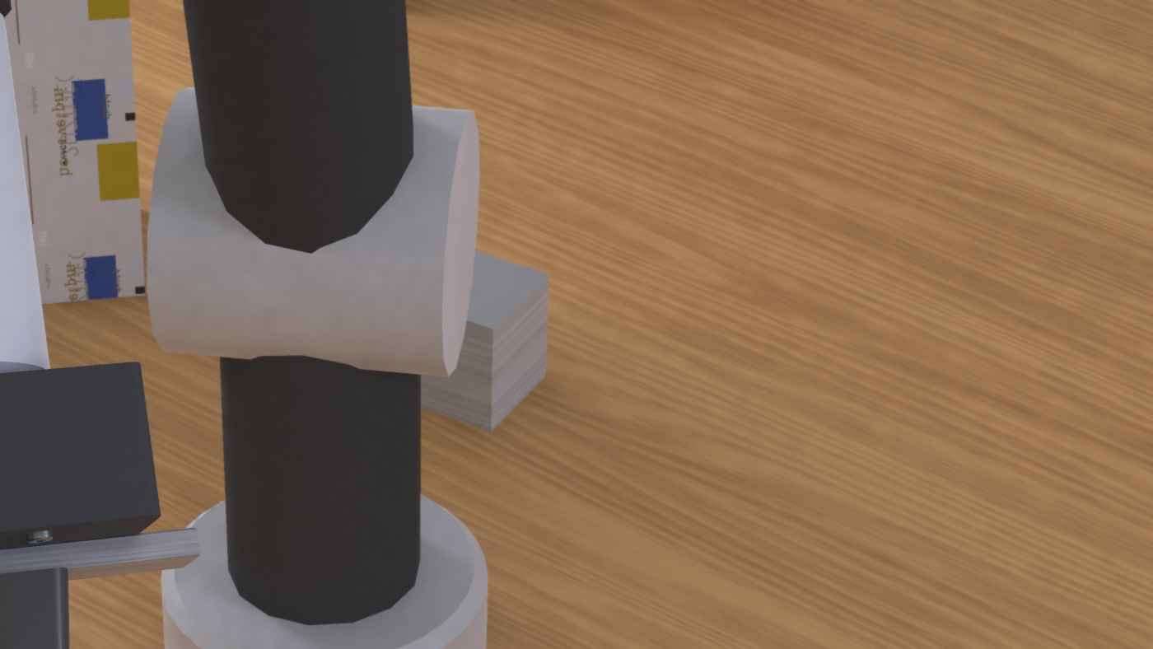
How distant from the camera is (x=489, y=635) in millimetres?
1004

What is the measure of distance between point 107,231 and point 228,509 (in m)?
0.209

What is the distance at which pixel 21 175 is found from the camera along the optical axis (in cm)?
64.7

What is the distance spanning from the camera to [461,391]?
108.9cm

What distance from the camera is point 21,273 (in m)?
0.636

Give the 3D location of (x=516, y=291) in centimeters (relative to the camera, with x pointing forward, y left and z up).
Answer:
(108.7, 2.0, 1.1)

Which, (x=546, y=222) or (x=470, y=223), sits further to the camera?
(x=546, y=222)

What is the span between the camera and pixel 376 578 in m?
0.949

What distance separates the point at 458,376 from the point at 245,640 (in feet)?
0.557

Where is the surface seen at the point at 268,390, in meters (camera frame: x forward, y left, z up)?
(0.908, 0.086, -0.018)

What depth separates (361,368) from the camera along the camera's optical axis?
2.965ft

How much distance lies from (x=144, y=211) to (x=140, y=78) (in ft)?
0.319

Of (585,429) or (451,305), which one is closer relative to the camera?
(451,305)

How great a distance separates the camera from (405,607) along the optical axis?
37.77 inches

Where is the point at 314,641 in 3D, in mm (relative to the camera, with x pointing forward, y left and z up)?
(945, 76, -91)

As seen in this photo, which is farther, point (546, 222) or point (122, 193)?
point (546, 222)

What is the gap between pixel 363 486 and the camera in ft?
3.043

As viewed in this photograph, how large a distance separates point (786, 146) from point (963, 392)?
0.169 m

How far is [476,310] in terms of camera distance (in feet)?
3.534

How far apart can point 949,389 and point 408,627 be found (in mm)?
253

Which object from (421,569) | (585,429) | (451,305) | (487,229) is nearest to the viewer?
(451,305)

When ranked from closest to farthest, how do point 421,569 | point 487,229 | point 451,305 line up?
1. point 451,305
2. point 421,569
3. point 487,229

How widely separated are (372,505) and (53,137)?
24.2cm
